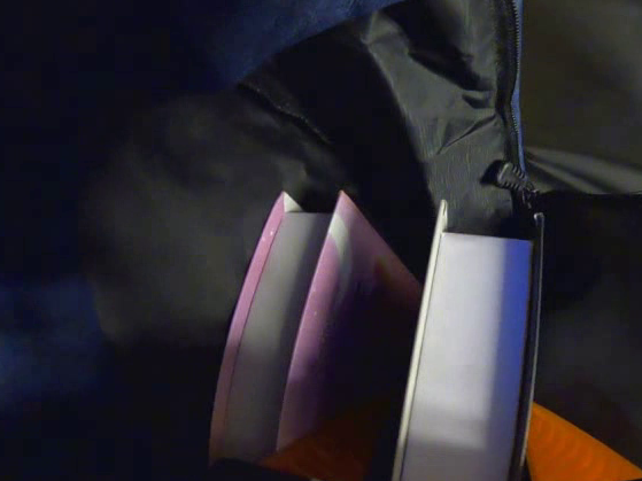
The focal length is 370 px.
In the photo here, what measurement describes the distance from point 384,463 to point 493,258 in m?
0.08

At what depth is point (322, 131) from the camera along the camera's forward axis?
0.468 ft

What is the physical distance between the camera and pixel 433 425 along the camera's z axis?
0.09m

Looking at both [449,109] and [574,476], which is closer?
[574,476]

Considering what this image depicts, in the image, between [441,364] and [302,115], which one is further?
[302,115]

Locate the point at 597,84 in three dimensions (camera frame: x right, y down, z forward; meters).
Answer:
(0.134, -0.096, 0.133)

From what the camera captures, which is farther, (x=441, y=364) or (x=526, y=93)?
(x=526, y=93)

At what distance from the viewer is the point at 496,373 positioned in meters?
0.09

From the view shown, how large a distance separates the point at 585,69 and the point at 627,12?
0.151 ft

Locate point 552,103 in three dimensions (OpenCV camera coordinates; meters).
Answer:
(0.123, -0.090, 0.162)

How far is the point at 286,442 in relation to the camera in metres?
0.10

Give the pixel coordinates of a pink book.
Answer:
(303,331)

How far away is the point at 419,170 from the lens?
0.424ft

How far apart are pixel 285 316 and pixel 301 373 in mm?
22

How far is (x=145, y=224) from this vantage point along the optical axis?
12.2cm

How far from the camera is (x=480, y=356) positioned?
9.8 centimetres

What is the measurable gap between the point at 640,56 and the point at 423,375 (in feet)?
0.60

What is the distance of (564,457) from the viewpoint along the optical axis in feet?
0.23

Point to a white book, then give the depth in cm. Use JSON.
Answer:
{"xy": [458, 410], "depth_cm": 9.2}
